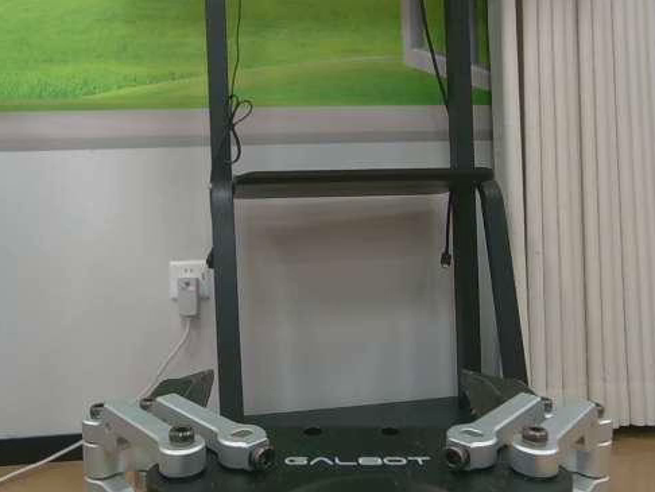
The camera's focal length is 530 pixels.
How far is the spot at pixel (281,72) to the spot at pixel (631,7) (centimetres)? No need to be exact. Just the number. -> 79
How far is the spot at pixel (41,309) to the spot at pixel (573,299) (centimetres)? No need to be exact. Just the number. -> 117
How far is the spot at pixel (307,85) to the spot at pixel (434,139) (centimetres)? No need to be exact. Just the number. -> 33
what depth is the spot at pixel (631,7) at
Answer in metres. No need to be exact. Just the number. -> 1.18
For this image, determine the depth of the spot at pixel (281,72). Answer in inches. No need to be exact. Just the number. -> 48
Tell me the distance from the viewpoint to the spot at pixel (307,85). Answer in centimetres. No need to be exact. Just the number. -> 123
